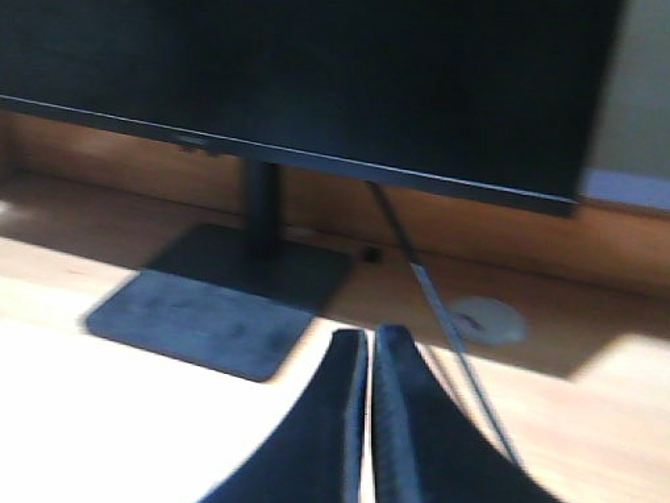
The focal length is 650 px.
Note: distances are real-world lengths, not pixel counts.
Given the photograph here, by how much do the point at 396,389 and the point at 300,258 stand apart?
1.763 ft

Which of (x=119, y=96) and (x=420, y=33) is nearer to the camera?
(x=420, y=33)

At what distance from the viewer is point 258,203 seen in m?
0.595

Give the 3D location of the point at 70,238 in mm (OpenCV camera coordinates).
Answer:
(-262, -13, 668)

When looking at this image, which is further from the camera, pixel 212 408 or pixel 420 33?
pixel 212 408

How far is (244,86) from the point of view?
440 mm

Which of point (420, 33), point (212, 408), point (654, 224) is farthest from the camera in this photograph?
point (654, 224)

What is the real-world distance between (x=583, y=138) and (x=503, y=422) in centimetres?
21.2

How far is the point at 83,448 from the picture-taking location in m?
0.429

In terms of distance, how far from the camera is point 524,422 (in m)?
0.468

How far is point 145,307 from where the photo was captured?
0.560 meters

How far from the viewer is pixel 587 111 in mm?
366

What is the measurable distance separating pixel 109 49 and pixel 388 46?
208 mm

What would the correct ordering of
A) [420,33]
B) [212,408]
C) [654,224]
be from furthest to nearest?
1. [654,224]
2. [212,408]
3. [420,33]

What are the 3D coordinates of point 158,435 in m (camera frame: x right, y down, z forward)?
(-0.113, 0.118, 0.440)

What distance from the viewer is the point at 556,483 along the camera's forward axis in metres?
0.423

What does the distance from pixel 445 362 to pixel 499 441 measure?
90mm

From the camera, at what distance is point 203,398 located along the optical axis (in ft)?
1.545

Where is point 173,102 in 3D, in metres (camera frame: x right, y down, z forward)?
(-0.115, -0.107, 0.467)

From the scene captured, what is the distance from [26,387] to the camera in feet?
1.574

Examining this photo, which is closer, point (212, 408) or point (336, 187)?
point (212, 408)

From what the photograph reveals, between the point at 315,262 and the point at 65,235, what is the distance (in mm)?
259

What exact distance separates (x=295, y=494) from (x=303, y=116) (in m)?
0.382
